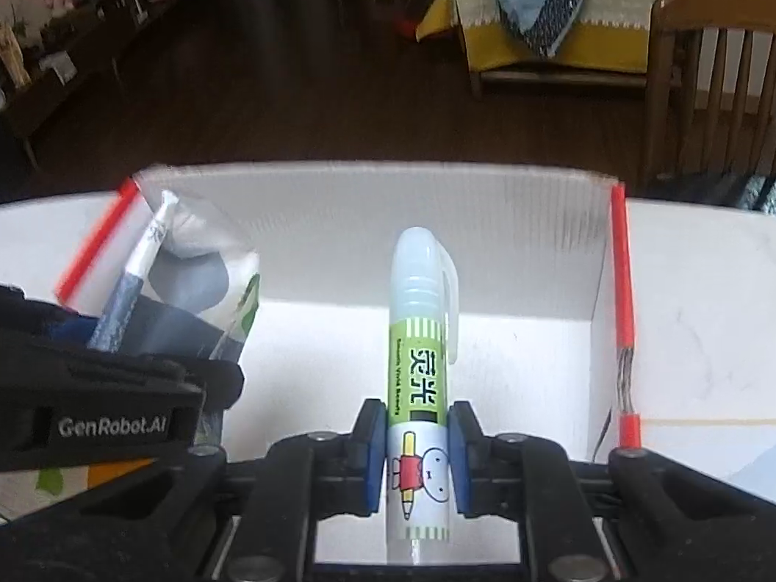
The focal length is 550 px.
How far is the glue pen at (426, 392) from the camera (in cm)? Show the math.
Real size ≈ 1.7 cm
Edge pixels: (387, 392), (448, 393)
Size in pixels = √((448 - 387)² + (393 - 392)²) = 61 px
Distance from the camera = focal length · real size / size in pixels = 550 · 1.7 / 61 = 15.3 cm
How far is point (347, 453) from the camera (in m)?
0.102
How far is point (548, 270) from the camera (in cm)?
29.5
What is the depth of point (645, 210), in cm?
38.1
